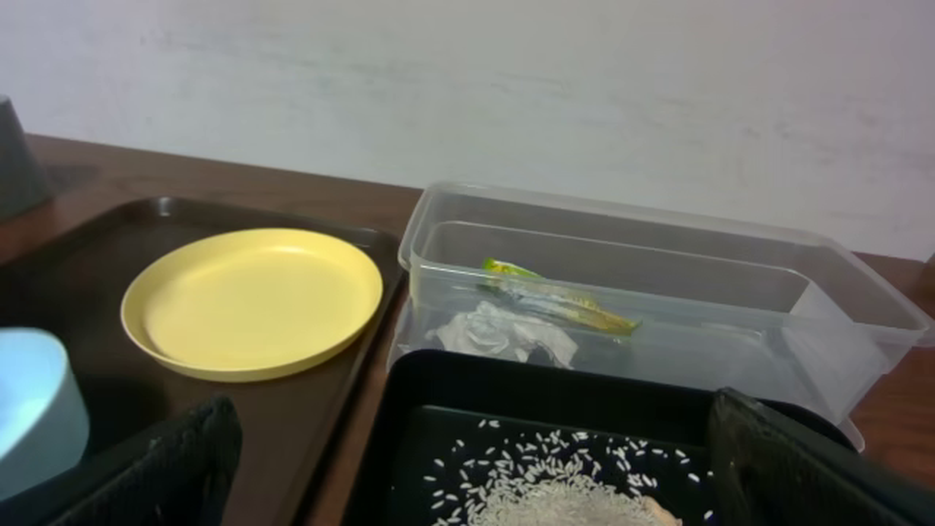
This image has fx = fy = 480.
Which is closest to the gripper fingers — the black tray at column 63, row 284 or the yellow plate at column 252, row 304? Answer in JSON.
Answer: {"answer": "yellow plate"}
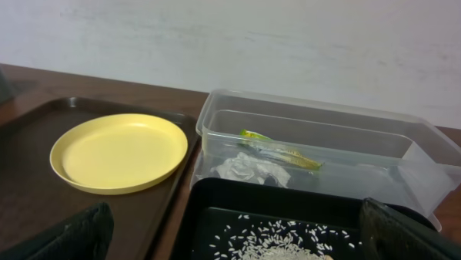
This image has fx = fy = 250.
Which is closest to the gripper fingers — the black tray at column 225, row 198 or the yellow plate at column 118, row 153? Answer in JSON.
Answer: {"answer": "black tray"}
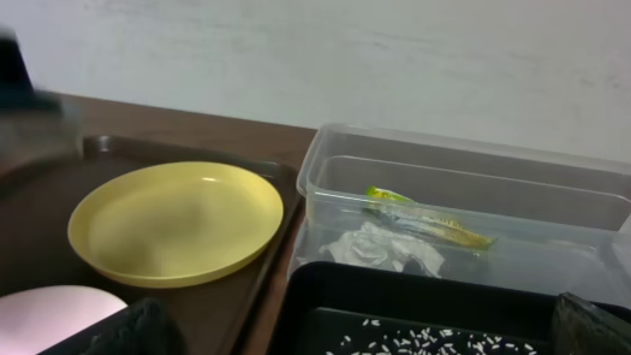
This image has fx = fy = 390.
Which is closest to the gripper fingers — the yellow plate at column 178, row 222 or the black tray at column 25, row 202? Answer in JSON.
Answer: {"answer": "yellow plate"}
